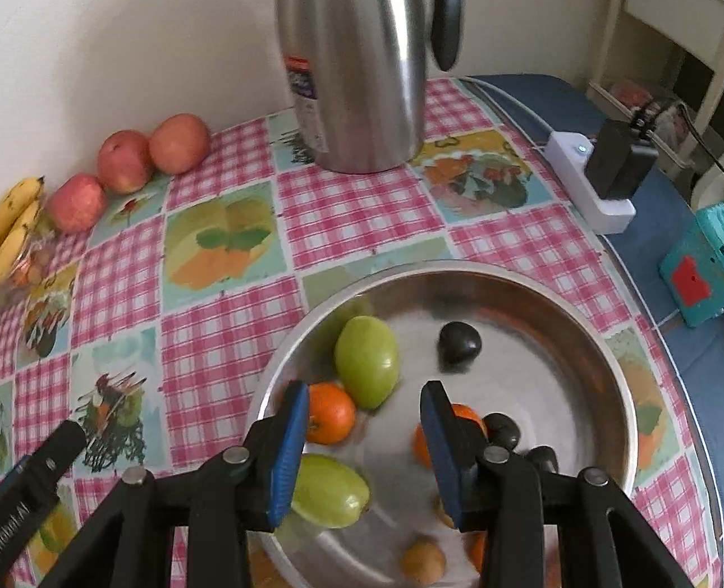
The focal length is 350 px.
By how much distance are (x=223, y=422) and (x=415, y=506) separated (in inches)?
5.39

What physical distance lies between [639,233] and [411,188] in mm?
234

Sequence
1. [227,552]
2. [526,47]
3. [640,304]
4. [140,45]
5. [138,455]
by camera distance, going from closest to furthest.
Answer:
[227,552] → [138,455] → [640,304] → [140,45] → [526,47]

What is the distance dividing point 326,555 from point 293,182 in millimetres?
303

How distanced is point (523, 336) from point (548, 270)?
6.8cm

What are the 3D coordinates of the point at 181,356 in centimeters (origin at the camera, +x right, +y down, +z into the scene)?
(-13.8, 4.7, 23.4)

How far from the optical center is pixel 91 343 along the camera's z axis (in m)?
0.247

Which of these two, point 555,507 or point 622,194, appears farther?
point 622,194

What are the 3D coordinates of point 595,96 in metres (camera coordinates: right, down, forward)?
(0.380, -0.326, 0.396)

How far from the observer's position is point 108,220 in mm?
327

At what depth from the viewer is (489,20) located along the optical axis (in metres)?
0.326

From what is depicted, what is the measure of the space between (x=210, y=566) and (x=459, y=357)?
184 mm

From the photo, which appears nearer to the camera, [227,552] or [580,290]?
[227,552]

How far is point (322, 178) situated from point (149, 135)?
0.827ft

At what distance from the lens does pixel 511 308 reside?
0.213 meters

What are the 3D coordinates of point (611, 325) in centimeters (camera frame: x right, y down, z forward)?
(19.3, 2.3, 21.5)

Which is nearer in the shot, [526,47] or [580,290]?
[580,290]

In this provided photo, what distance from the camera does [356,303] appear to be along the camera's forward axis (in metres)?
0.212

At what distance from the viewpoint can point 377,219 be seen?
27.7 centimetres

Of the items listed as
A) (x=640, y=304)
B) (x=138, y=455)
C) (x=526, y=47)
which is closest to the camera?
(x=138, y=455)

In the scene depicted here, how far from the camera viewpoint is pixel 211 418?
0.211 metres

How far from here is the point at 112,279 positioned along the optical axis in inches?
10.84

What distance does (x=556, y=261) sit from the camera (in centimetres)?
24.5
